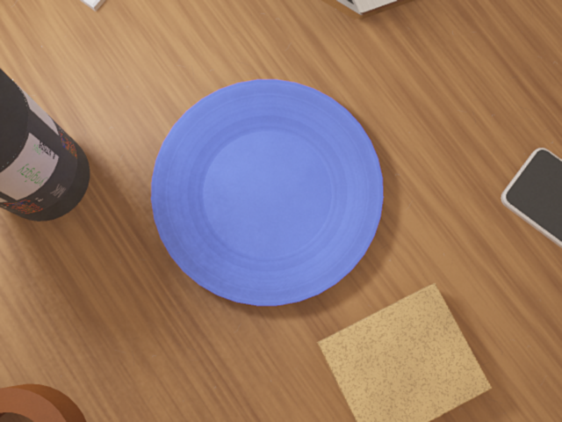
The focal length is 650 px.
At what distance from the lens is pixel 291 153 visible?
614mm

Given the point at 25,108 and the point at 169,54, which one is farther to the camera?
the point at 169,54

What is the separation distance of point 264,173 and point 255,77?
3.87 inches

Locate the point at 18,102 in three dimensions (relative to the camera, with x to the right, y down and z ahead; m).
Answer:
(-0.182, -0.075, 0.447)

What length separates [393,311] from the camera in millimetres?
560

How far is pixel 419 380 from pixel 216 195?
0.245 meters

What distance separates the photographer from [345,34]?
64.2 centimetres

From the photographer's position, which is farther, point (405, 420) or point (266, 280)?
point (266, 280)

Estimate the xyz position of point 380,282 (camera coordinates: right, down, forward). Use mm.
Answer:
(92, 66, 595)

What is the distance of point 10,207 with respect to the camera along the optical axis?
53.9cm

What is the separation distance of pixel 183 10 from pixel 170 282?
0.889 feet

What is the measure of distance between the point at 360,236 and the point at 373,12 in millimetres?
227

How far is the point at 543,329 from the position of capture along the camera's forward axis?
23.11 inches

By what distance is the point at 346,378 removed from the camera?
549mm

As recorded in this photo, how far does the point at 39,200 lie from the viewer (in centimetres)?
54.1

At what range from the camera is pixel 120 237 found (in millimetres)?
602

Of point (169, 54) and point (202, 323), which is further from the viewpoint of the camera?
point (169, 54)
